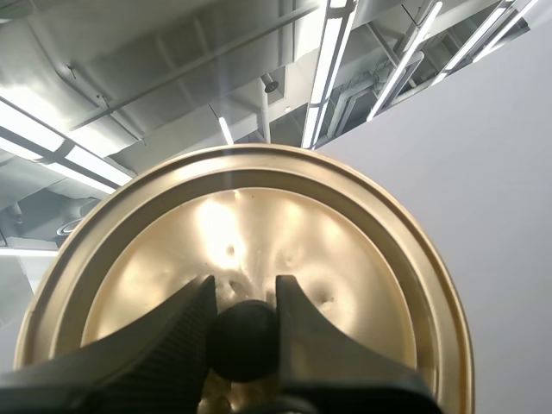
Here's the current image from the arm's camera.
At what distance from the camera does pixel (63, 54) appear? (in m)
1.60 m

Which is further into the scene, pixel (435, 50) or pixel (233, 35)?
pixel (435, 50)

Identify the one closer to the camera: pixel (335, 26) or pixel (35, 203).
pixel (335, 26)

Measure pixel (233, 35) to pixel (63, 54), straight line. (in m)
0.93 m

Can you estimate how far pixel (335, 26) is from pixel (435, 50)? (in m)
2.10 m

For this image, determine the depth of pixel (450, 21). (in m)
2.96 m

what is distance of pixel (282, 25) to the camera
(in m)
2.21 m

